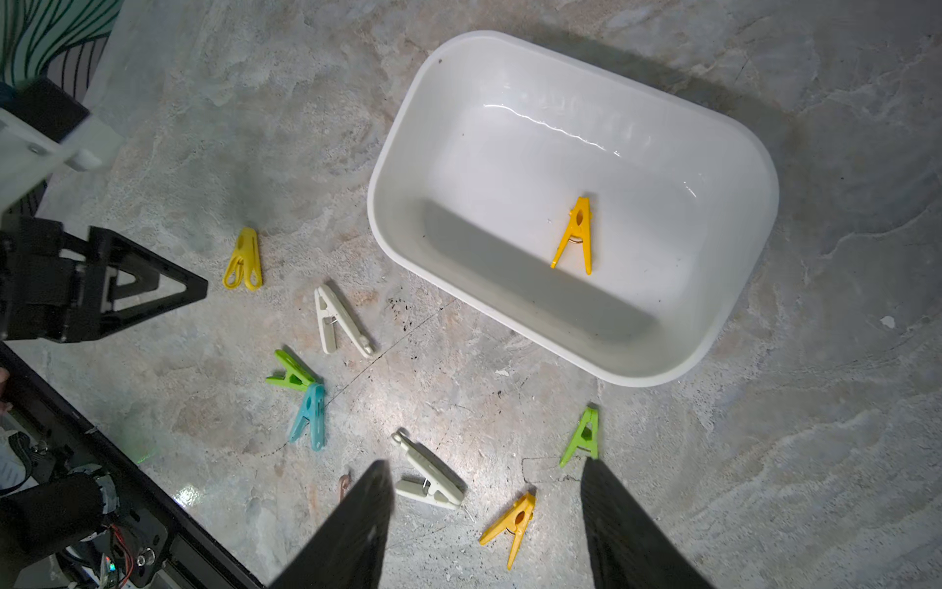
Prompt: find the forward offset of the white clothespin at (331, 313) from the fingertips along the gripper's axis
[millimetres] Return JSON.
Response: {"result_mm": 197}

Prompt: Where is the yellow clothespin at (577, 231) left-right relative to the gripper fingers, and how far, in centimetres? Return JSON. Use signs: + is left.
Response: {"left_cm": -7.5}

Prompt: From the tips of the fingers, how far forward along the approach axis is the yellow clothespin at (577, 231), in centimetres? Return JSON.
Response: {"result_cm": 19.3}

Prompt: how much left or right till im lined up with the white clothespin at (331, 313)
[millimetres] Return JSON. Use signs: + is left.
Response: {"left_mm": 137}

